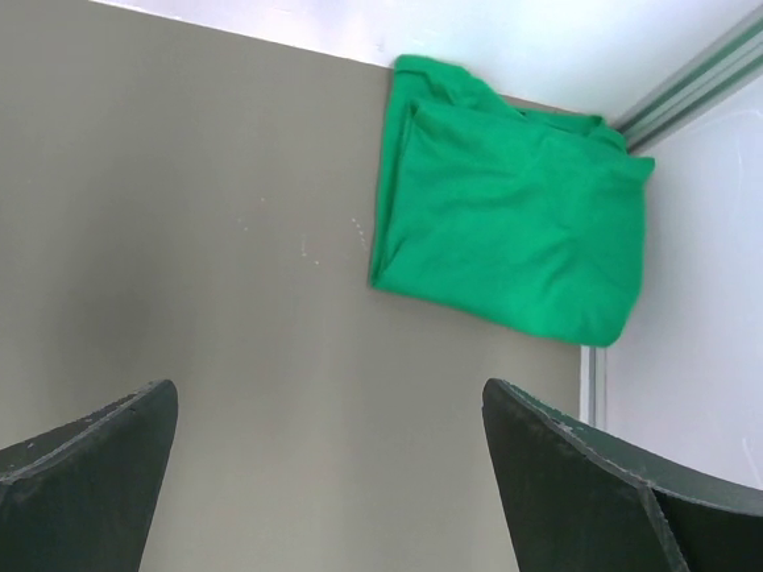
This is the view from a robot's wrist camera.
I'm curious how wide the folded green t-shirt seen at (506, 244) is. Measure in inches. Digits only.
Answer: 9.2
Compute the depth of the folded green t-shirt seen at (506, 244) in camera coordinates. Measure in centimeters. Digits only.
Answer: 41.9
